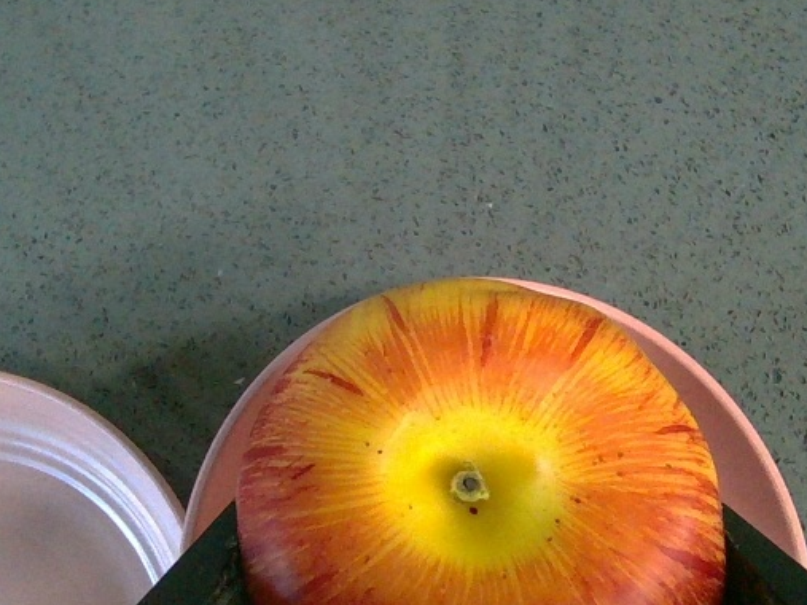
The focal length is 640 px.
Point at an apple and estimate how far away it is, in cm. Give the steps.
Location: (478, 503)
Edges: (237, 506), (720, 506)
Span in pixels = 720 - 237 = 483 px
Physical span ≈ 6.1 cm
Depth = focal length · physical span / span in pixels = 640 · 6.1 / 483 = 8.1 cm
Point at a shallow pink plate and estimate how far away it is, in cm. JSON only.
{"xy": [755, 491], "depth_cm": 13.7}
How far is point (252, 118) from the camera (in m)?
0.263
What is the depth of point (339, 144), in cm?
25.6
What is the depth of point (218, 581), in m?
0.072
